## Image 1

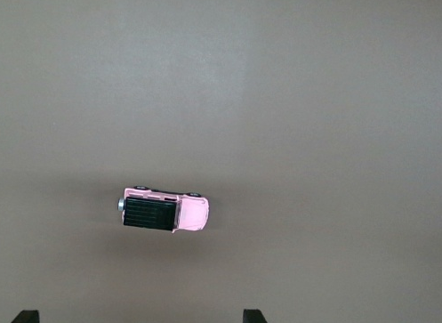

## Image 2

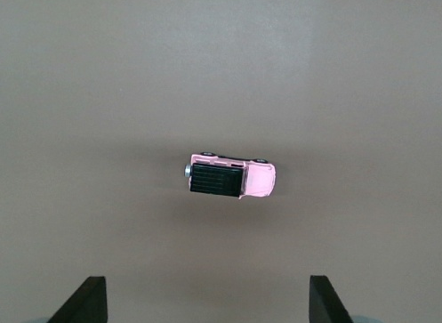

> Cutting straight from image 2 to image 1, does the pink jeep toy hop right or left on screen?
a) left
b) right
a
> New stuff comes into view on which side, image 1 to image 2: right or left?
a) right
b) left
b
